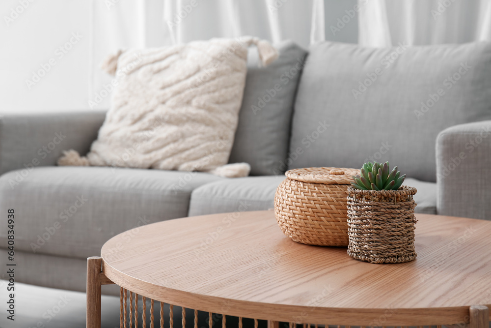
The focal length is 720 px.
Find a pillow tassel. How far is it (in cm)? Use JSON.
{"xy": [72, 159], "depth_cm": 220.4}
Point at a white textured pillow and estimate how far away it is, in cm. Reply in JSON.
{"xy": [175, 107], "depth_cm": 218.0}
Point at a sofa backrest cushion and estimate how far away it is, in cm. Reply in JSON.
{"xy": [268, 110], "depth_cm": 224.1}
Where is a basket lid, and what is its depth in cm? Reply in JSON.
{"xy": [323, 175], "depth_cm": 133.4}
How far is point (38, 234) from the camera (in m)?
1.959
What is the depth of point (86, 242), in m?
1.923
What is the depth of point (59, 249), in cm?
195.3
